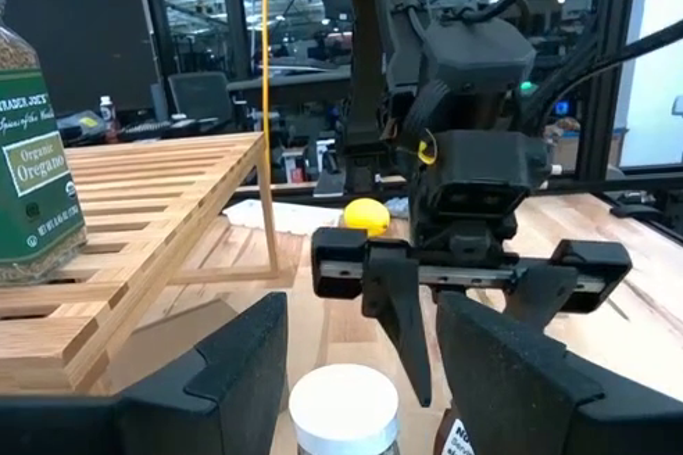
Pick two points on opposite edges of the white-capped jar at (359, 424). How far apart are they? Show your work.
Physical span ≈ 4.1 cm
Edges: (296, 430), (397, 422)
Apparent span = √((397 − 296)² + (430 − 422)²) = 101 px
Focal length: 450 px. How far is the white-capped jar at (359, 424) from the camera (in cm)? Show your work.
Depth = focal length × physical span ÷ apparent span = 450 × 4.1 ÷ 101 = 18.3 cm
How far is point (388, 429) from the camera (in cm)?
18.0
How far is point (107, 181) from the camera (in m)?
0.32
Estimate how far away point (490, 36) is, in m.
0.28
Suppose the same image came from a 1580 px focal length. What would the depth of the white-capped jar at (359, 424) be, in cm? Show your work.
Depth = focal length × physical span ÷ apparent span = 1580 × 4.1 ÷ 101 = 64.1 cm
